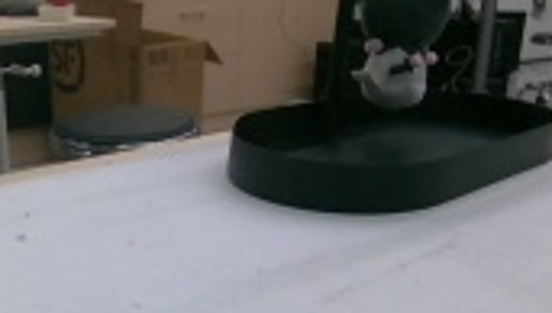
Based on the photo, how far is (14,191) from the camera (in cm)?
42.4

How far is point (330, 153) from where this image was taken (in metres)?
0.542

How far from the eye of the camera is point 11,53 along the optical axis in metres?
2.324

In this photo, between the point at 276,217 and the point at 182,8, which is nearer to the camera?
the point at 276,217

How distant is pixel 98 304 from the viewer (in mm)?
285

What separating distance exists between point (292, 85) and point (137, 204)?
124.89 inches

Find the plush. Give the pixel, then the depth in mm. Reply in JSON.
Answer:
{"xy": [401, 17], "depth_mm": 523}

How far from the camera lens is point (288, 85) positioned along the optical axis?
353.6cm

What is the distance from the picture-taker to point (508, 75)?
12.600 feet

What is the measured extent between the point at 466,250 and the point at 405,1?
0.221 metres

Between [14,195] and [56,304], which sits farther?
[14,195]

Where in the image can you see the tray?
(392, 166)

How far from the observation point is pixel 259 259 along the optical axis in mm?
340

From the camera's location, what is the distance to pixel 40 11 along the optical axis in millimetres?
1852

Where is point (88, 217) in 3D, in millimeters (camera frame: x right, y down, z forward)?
(-106, 34, 384)

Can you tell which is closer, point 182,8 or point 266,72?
point 182,8

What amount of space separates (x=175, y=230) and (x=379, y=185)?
0.120 m

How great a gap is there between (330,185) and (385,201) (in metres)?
0.033

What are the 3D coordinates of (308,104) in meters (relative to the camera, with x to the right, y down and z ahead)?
(0.023, -0.040, 0.563)
